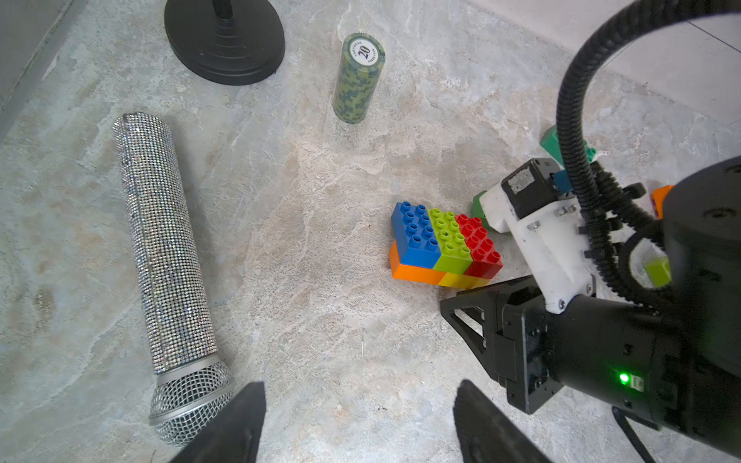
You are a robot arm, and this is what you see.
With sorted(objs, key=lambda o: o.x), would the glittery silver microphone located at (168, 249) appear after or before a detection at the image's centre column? before
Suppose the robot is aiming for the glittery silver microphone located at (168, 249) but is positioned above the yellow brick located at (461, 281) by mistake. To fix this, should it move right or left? left
